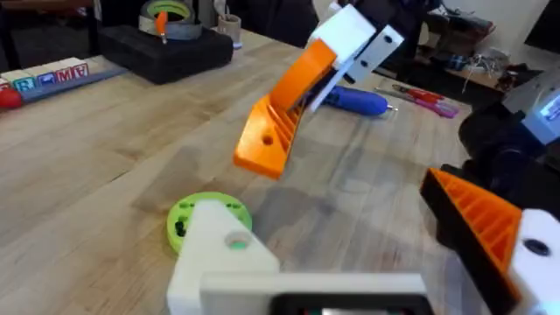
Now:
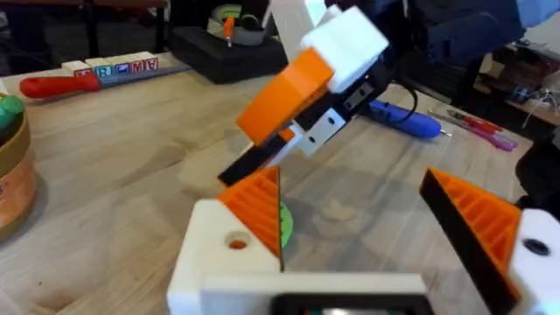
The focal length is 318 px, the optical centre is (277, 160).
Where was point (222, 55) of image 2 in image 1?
[159, 53]
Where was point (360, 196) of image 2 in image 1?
[317, 182]
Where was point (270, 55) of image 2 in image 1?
[210, 49]
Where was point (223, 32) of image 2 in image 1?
[156, 29]
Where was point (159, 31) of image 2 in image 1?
[93, 32]
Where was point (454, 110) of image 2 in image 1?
[399, 84]
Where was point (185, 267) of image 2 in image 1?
on the gripper
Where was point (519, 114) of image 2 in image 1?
[457, 80]
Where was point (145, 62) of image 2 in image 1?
[73, 69]
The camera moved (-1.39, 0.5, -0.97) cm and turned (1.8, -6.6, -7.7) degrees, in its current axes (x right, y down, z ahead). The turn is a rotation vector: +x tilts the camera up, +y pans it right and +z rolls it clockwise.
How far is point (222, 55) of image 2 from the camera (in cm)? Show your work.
Same point in image 1: (159, 53)
Lens distortion: small
Corrected for the turn = (159, 53) rotated by (-1.8, 6.6, 7.7) degrees = (214, 55)
Parallax in x = 214 - 222 = -8 px, too small to triangulate
Depth by eye ~ 61.1 cm
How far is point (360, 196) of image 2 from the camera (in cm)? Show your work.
Same point in image 1: (317, 182)
Lens distortion: small
Corrected for the turn = (317, 182) rotated by (-1.8, 6.6, 7.7) degrees = (351, 200)
Parallax in x = 351 - 360 = -9 px, too small to triangulate
Depth by eye ~ 45.4 cm
